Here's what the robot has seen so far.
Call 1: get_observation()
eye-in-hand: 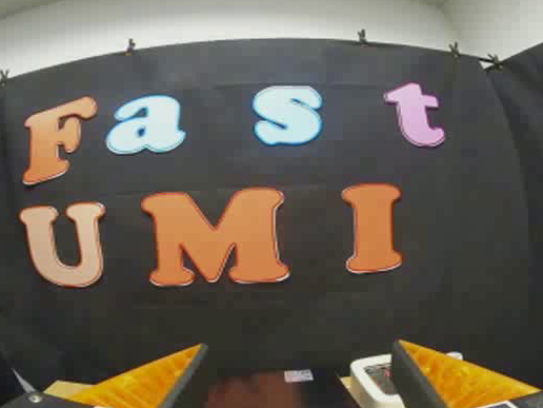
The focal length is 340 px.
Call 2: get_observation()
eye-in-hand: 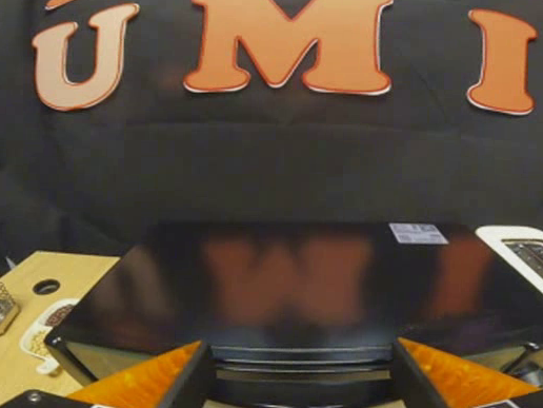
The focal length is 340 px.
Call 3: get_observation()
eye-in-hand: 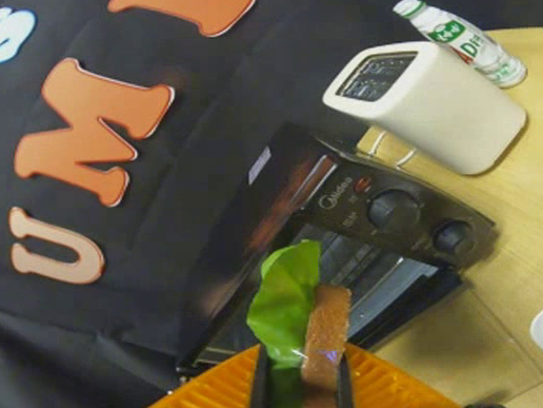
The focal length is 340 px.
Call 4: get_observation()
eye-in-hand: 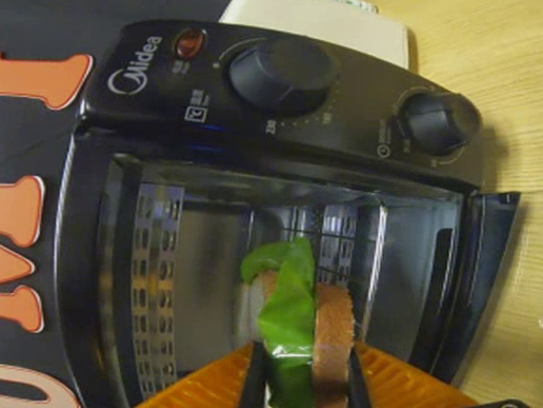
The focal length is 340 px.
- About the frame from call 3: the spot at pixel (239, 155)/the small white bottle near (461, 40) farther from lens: the spot at pixel (239, 155)
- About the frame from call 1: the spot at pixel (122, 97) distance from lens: 32.4 in
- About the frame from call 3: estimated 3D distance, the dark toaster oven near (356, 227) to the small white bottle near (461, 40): 12.5 in
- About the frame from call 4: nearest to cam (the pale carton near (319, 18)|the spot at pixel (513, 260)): the spot at pixel (513, 260)
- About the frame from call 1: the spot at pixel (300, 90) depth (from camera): 33.1 in
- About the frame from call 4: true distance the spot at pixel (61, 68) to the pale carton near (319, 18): 18.6 in
